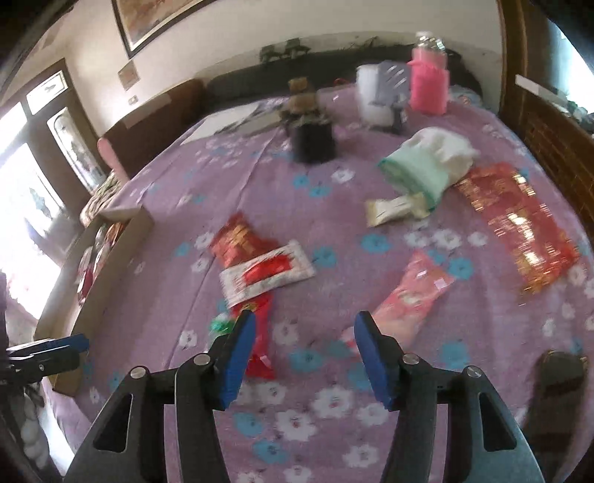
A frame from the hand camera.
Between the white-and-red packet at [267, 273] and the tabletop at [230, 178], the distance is 19.3 centimetres.
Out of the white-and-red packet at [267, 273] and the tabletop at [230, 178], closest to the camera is the white-and-red packet.
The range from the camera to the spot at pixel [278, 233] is 22.2 centimetres.
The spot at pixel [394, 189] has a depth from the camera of 22.6 centimetres.
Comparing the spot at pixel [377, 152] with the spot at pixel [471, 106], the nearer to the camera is the spot at pixel [377, 152].
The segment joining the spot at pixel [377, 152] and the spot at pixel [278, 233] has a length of 17.3 centimetres.
